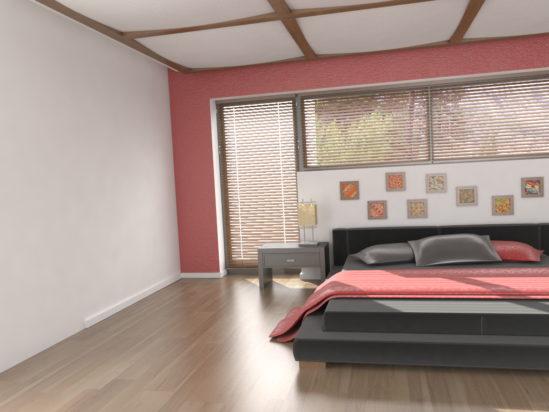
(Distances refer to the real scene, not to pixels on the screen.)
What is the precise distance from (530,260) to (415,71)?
222 centimetres

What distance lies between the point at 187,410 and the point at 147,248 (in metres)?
2.78

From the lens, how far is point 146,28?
3.74 m

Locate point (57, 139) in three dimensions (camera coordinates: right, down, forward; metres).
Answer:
(-1.67, -0.51, 3.65)

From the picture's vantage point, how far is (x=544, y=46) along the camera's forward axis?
15.4 ft

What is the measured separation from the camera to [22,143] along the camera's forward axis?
3.30 m

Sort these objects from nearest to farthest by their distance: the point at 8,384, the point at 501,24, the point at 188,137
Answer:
the point at 8,384 → the point at 501,24 → the point at 188,137

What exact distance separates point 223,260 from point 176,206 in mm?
860

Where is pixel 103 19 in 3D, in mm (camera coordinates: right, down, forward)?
(-1246, -1355, 3459)

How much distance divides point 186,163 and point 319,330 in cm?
324

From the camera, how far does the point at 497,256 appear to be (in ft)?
13.5

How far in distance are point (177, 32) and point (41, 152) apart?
1.41m

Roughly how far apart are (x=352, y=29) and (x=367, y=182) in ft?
5.59

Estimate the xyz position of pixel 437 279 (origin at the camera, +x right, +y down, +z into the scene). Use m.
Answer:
(1.18, 0.53, 3.43)

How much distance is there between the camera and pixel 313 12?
3.54 m

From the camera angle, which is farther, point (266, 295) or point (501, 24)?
point (266, 295)

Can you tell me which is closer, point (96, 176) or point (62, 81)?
point (62, 81)

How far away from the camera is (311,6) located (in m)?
3.47

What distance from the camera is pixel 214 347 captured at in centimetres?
330

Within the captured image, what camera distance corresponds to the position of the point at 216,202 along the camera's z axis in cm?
562

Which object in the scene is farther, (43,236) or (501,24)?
(501,24)

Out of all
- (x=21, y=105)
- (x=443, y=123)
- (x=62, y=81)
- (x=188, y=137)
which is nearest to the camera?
(x=21, y=105)

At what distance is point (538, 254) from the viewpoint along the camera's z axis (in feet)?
13.7
